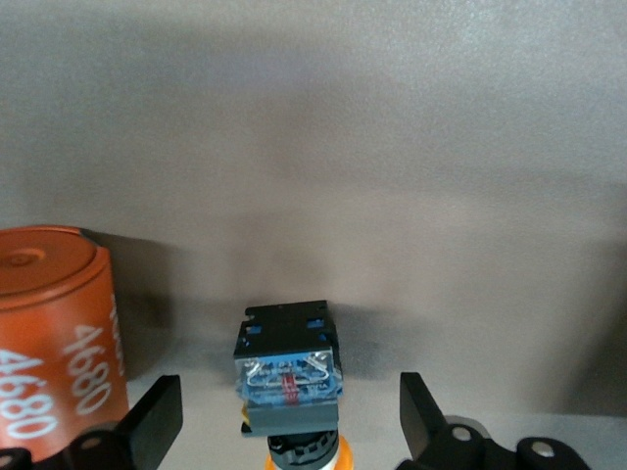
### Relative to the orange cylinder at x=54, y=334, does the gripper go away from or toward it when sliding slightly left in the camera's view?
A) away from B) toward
B

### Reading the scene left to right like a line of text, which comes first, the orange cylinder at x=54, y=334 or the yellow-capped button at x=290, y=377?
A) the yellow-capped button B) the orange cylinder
B

